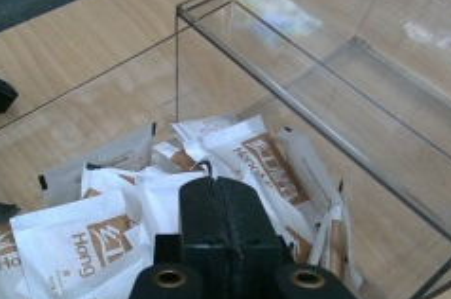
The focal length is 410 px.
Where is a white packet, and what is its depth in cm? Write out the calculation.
Position in the image: (72, 241)
Edges: (24, 264), (126, 237)
Span in the image = √((126 - 24)² + (264 - 237)²) = 106 px
Physical span ≈ 4.3 cm
Distance = focal length · physical span / span in the image = 410 · 4.3 / 106 = 16.6 cm
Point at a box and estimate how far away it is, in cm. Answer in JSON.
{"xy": [343, 48], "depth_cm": 33.4}
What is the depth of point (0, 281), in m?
0.167
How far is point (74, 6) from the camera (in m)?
0.359
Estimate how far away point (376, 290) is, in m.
0.223
